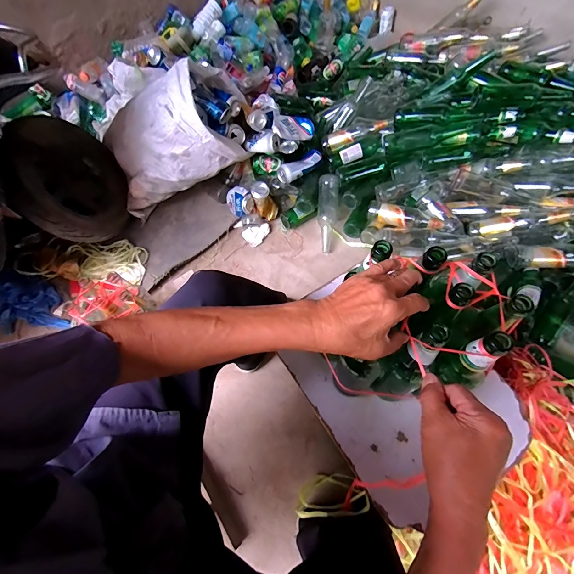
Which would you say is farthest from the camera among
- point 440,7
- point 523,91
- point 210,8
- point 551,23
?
point 440,7

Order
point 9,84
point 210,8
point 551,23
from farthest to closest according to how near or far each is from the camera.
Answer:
point 210,8 → point 551,23 → point 9,84

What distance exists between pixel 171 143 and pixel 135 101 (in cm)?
14.7

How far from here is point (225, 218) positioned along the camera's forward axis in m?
1.09

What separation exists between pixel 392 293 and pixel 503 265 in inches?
30.69

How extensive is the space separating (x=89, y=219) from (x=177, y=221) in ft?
0.88

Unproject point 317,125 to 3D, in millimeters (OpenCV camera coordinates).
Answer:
(117, -609, 1140)

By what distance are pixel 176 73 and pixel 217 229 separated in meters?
0.45

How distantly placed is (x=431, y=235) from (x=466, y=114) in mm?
392

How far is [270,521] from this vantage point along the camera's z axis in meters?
0.71

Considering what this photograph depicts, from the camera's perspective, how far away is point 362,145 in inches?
40.71

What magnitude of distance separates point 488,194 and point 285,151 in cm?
67.8

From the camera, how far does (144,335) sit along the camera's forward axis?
0.31 metres

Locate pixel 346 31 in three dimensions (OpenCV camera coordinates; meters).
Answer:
(0.300, -1.280, 1.519)

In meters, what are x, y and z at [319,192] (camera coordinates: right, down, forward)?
(0.110, -0.323, 1.032)

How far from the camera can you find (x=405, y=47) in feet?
4.07

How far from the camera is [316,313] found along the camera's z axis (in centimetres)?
33.5

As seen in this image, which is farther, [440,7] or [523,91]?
[440,7]

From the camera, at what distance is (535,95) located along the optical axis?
904 mm

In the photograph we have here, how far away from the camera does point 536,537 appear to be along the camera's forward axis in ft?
2.04

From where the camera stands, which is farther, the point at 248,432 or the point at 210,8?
the point at 210,8

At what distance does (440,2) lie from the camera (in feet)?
4.76

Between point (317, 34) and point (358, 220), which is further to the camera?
point (317, 34)
